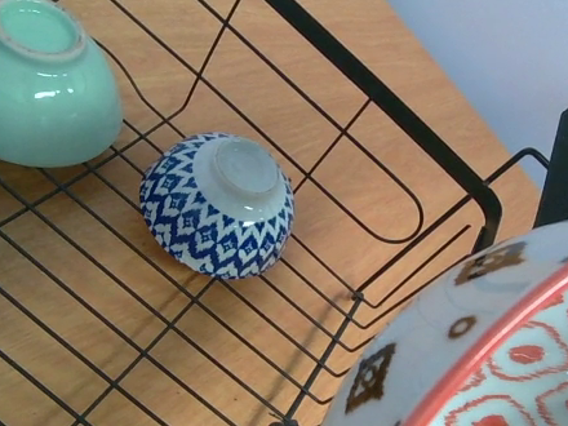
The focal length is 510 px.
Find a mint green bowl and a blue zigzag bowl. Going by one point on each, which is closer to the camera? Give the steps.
Mint green bowl: at (18, 75), depth: about 29.7 cm
Blue zigzag bowl: at (216, 195), depth: about 33.2 cm
Comparison: 29.7 < 33.2
Closer to the camera: mint green bowl
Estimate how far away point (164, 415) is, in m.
0.314
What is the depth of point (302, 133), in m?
0.527
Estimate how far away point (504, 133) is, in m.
0.806
